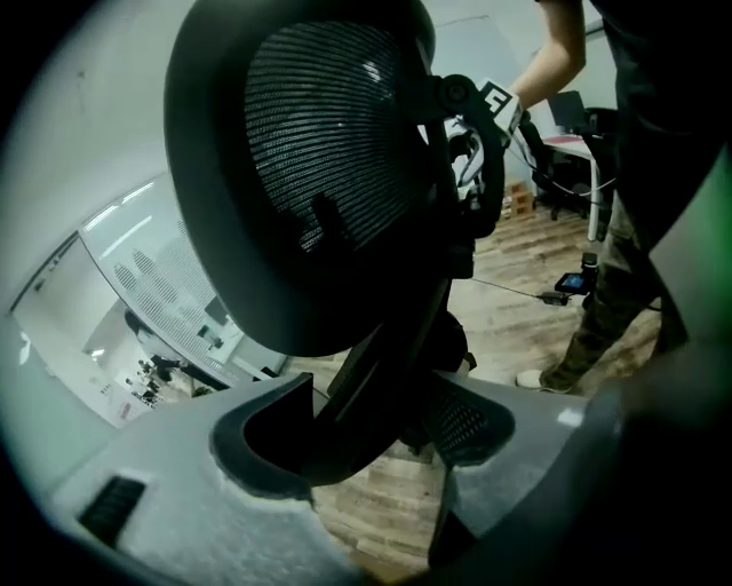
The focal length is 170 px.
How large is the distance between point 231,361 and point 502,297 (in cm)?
195.6

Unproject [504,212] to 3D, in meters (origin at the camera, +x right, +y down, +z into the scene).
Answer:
(1.589, -0.900, 1.566)

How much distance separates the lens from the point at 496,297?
1.103m

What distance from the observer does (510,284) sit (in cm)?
110.4

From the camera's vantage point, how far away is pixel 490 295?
1.142 meters

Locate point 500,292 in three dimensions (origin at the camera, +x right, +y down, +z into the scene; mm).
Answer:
(1012, 14, 1113)

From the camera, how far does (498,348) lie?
873 millimetres

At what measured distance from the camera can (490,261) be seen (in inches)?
53.61

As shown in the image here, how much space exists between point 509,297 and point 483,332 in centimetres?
35.8

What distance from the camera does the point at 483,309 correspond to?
1.102m

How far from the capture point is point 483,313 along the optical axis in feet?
3.565

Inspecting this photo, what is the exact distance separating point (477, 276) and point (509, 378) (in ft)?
2.848

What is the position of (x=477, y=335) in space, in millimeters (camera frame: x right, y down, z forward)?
(731, 299, 1003)

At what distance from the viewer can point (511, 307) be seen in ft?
3.242

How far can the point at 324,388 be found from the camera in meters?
1.292

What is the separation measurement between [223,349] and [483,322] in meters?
1.830
